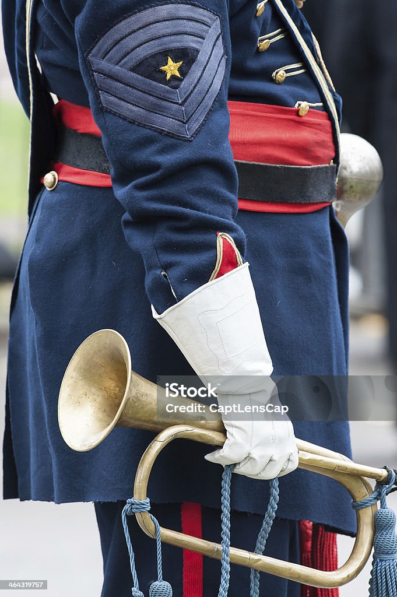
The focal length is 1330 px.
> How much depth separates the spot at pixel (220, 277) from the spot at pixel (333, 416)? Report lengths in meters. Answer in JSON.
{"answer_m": 0.24}
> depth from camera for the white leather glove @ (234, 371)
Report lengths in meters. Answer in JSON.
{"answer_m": 1.57}
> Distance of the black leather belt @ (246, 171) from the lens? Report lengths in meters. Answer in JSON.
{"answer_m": 1.73}
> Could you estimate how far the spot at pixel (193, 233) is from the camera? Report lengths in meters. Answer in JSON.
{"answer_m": 1.57}
